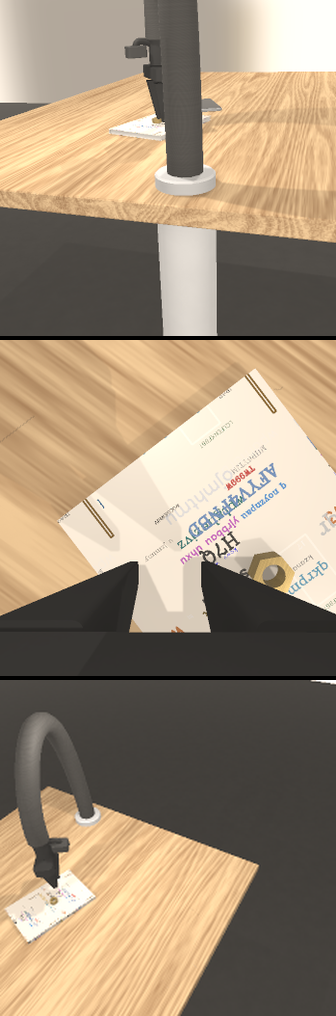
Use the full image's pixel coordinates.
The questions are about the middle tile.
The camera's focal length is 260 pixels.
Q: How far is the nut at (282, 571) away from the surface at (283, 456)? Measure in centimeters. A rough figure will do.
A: Around 6 cm.
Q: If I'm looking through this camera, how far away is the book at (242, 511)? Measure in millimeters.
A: The camera is 149 mm from the book at (242, 511).
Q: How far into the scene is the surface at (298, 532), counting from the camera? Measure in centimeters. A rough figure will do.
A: Around 15 cm.
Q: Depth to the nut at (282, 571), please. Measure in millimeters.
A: Maybe 147 mm.
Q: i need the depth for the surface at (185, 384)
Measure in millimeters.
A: 151 mm, roughly.
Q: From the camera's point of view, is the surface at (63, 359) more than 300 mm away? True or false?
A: false
